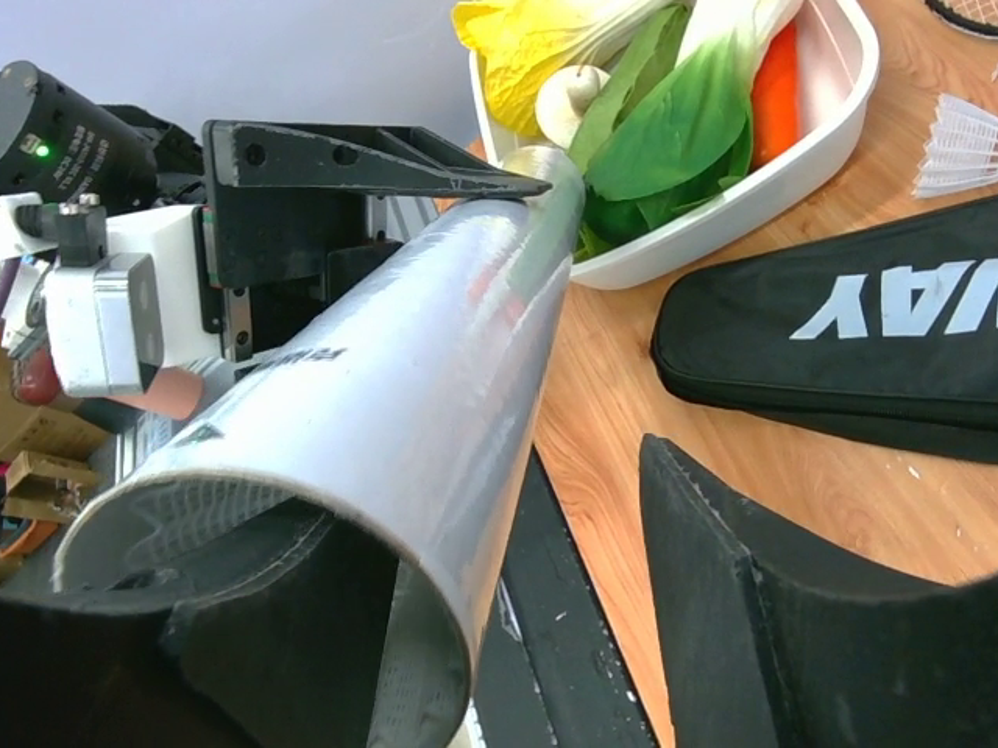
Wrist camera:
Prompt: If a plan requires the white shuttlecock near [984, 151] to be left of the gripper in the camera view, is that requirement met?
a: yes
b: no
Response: b

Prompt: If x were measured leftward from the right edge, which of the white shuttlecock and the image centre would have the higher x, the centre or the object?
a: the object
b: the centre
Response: b

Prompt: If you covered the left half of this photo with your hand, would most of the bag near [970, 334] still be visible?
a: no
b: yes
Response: b

